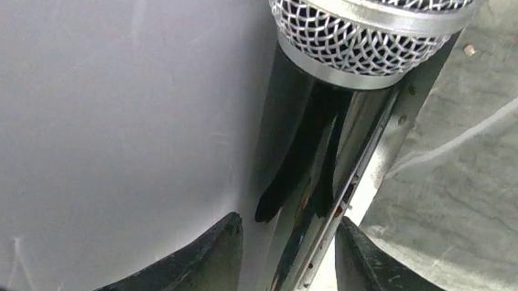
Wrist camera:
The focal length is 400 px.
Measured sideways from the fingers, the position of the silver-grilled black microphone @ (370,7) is 1.8 cm to the right.
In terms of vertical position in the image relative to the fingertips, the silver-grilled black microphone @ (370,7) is further up.
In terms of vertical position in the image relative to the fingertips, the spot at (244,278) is further down.
